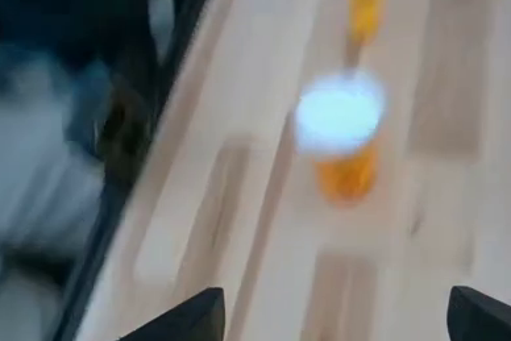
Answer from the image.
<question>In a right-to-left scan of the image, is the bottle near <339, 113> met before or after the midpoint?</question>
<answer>before</answer>
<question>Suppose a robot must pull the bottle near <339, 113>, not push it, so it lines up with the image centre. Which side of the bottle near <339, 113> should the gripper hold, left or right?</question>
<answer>left</answer>
